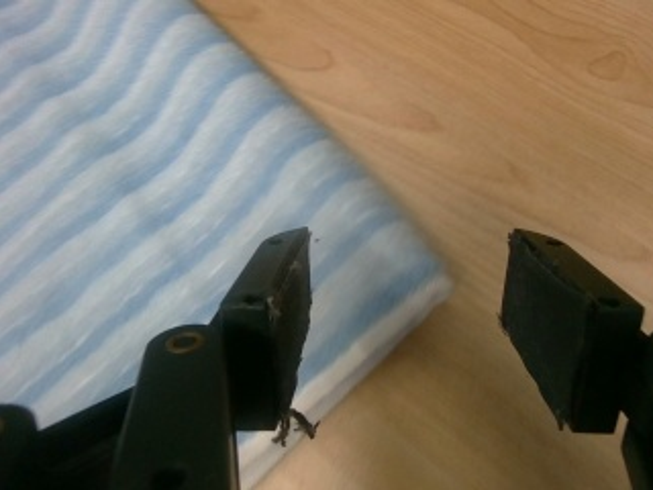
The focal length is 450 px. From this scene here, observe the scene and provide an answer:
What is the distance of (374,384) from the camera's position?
143mm

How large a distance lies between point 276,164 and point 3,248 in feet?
0.356

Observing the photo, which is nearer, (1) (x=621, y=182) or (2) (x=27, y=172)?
(1) (x=621, y=182)

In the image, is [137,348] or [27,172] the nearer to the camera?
[137,348]

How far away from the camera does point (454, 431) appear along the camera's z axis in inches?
5.32

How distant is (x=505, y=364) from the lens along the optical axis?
13.8 cm

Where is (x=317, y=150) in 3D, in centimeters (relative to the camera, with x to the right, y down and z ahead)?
(-0.3, -3.5, 16.4)

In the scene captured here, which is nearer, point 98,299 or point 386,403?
point 386,403

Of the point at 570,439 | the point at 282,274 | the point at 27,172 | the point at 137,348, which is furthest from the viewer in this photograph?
the point at 27,172

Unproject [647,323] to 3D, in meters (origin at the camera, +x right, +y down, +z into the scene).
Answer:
(0.104, 0.025, 0.134)

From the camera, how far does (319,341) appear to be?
0.146 meters

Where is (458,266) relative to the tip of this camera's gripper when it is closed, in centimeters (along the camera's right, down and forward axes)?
(2.6, 0.1, 3.7)

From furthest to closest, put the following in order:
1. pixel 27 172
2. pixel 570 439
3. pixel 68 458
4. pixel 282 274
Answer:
1. pixel 27 172
2. pixel 570 439
3. pixel 282 274
4. pixel 68 458

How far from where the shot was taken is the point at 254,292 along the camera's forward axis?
7.6 centimetres

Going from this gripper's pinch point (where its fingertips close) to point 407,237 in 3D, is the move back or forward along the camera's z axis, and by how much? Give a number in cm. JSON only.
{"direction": "forward", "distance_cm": 4.0}

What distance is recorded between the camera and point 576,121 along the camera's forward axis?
15.5 centimetres

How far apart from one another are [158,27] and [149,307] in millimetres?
121

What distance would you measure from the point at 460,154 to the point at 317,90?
0.061m

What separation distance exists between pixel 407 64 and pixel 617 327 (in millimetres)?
136

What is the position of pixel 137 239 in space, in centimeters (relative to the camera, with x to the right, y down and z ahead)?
(-6.9, -0.2, 17.0)

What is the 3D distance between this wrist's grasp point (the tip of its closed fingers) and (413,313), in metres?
0.038

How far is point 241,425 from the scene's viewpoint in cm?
7.7

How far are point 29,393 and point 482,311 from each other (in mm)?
157

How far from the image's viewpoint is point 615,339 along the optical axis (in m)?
0.066

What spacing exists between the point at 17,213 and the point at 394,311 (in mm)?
150

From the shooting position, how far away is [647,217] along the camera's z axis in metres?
0.142

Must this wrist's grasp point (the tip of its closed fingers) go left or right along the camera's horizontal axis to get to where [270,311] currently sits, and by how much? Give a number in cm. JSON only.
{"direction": "left", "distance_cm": 2.8}
